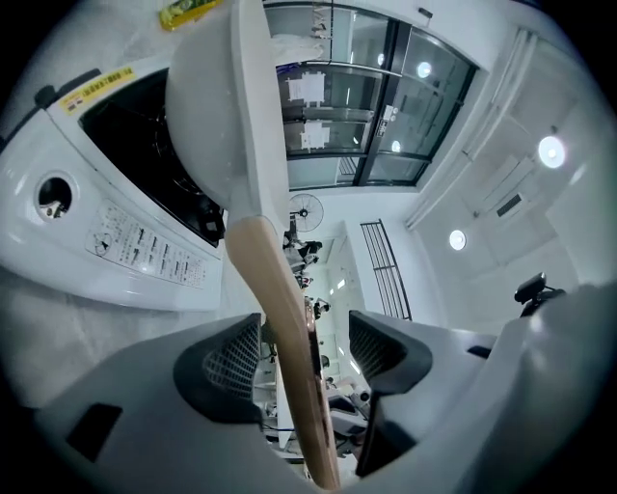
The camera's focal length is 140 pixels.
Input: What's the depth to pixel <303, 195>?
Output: Approx. 2.80 m.
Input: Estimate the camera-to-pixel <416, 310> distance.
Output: Approx. 3.23 m.
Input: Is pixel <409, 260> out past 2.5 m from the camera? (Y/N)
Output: Y.
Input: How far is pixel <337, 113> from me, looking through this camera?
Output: Approx. 1.99 m.
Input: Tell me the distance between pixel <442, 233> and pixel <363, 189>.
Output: Approx. 2.61 m.
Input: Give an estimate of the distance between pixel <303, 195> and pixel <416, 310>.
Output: Approx. 4.19 m.
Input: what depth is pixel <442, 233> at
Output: Approx. 3.25 m.
